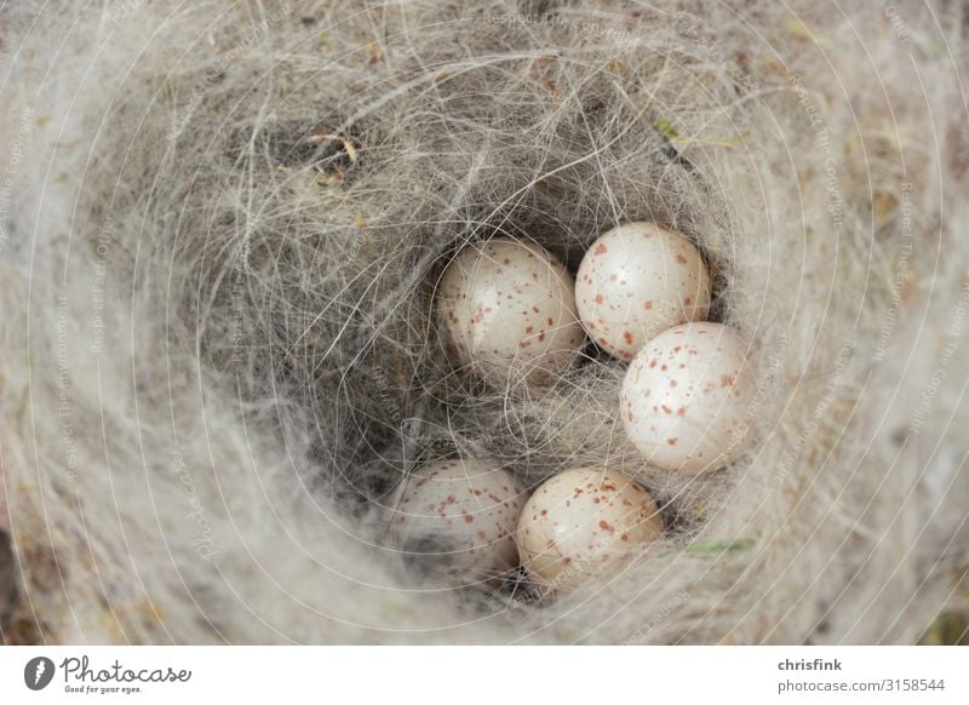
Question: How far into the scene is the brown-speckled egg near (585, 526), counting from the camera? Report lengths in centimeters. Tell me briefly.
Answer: Close to 11.8 cm.

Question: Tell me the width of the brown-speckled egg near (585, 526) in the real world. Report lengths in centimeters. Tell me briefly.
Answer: 1.3 cm wide.

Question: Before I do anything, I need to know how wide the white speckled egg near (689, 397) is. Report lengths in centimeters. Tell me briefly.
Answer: 1.2 cm or so.

